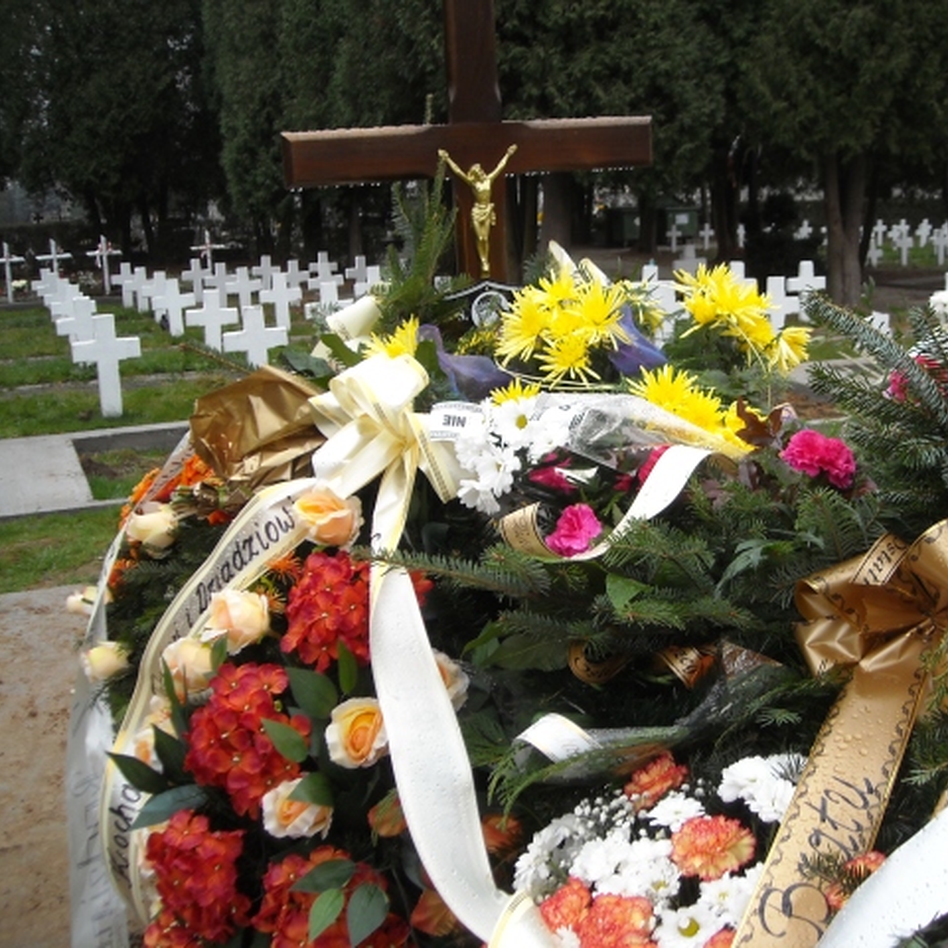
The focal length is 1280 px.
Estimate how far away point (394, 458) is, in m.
1.40
